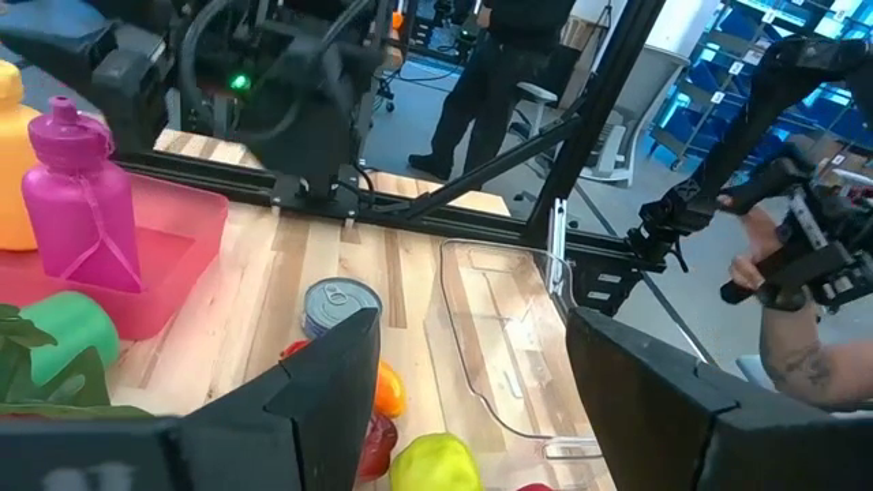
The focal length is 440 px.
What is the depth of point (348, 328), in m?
0.092
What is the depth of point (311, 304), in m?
0.472
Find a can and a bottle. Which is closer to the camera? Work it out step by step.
Can: at (337, 298), depth: about 48.8 cm
Bottle: at (77, 184), depth: about 34.9 cm
Depths: 34.9 < 48.8
Closer to the camera: bottle
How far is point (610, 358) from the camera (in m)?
0.085
